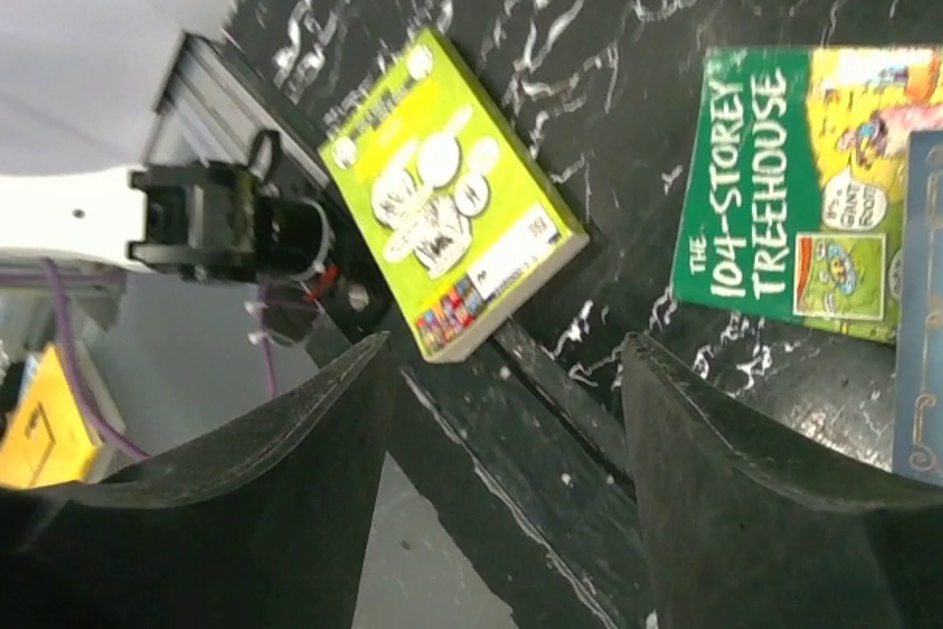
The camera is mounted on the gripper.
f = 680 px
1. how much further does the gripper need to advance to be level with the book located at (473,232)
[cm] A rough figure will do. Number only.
21
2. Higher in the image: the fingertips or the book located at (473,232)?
the book located at (473,232)
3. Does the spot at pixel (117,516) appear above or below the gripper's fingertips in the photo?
below
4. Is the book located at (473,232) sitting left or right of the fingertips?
left
